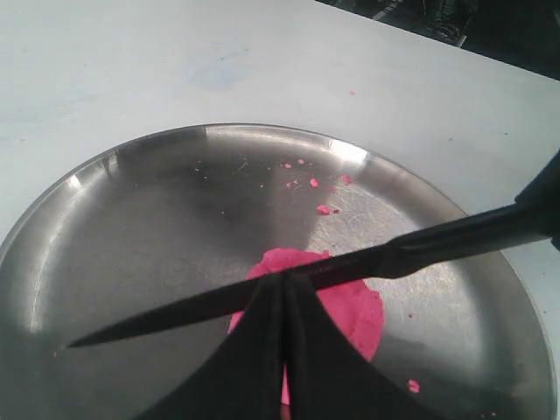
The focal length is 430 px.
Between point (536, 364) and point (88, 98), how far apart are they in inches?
13.05

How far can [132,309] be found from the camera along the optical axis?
198mm

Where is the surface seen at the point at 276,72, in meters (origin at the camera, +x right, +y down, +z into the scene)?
(-0.002, -0.120, 0.436)

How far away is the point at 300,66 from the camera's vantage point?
0.460 meters

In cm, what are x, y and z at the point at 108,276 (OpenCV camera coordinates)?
(-8.2, 4.1, 20.9)

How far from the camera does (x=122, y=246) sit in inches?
8.84

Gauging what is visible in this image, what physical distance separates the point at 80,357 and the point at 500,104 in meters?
0.460

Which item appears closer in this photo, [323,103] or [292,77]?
[323,103]

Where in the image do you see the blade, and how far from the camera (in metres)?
(420, 249), 0.138 metres

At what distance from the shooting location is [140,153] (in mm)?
272

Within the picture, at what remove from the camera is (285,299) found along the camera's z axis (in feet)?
0.324

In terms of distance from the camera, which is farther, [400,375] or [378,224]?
[378,224]

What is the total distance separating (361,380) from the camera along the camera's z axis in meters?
0.069

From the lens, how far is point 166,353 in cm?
18.4

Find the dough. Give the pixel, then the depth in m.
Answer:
(354, 306), 0.189 m

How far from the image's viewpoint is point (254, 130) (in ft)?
1.026

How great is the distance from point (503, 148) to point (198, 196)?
28.1cm

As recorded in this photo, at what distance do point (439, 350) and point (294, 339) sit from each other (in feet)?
0.505

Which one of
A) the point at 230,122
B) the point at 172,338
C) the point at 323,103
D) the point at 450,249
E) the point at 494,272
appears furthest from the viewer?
the point at 323,103
